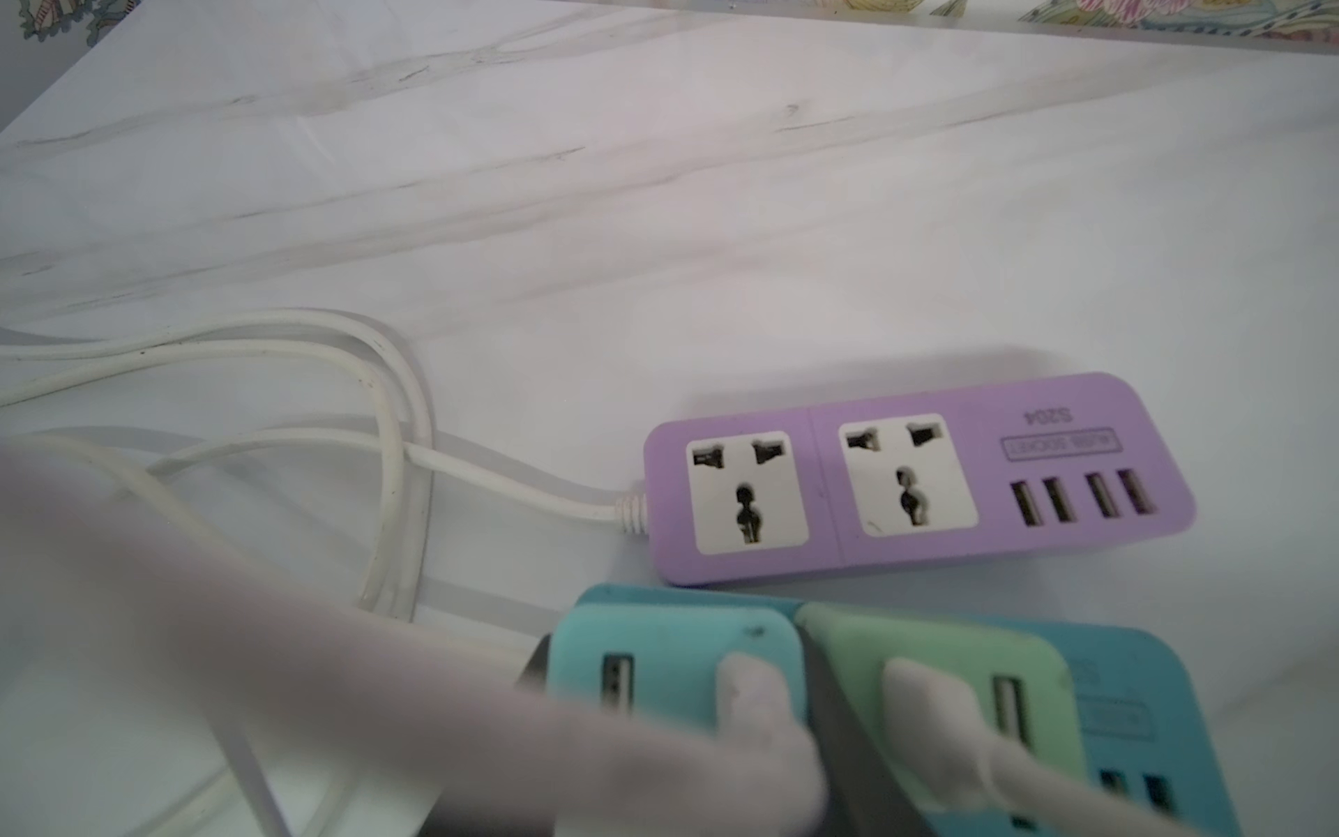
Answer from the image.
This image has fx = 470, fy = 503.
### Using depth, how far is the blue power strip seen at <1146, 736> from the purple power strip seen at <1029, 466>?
About 6.4 centimetres

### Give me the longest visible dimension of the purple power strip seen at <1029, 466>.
About 15.5 centimetres

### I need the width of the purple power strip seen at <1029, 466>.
About 4.7 centimetres

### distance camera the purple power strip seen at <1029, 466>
About 14.0 centimetres

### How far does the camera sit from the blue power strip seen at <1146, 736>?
About 11.2 centimetres

